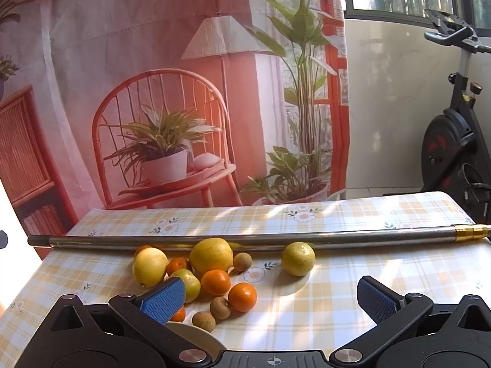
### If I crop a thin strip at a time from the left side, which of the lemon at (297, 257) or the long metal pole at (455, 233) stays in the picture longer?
the long metal pole

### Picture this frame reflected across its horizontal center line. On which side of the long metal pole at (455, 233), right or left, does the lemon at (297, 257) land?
left

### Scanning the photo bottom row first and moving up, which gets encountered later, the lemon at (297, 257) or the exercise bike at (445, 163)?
the exercise bike

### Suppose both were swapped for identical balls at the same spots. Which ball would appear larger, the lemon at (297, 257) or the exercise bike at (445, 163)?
the lemon

